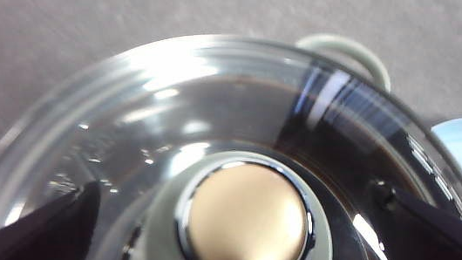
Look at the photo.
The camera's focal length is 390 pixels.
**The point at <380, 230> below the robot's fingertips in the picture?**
yes

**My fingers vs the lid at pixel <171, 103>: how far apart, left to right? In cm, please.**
left: 3.8cm

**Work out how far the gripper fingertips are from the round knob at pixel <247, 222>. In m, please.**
0.011m

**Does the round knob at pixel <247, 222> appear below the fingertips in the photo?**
yes

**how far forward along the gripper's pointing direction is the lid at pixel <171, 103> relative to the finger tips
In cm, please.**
10.6cm

